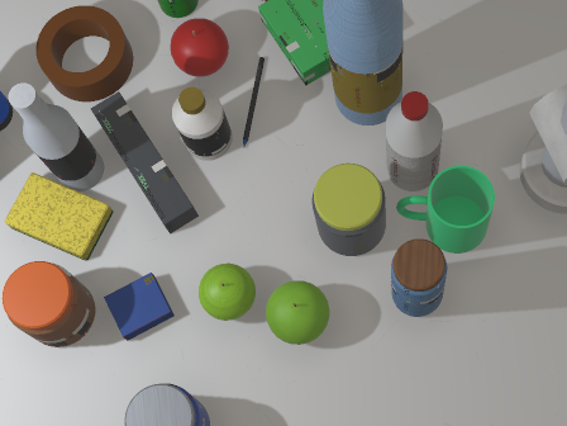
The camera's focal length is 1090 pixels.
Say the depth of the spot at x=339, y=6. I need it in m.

1.16 m

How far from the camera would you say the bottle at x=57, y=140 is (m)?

1.27 m

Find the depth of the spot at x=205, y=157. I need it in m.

1.40 m

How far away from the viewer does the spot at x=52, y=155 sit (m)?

1.29 m

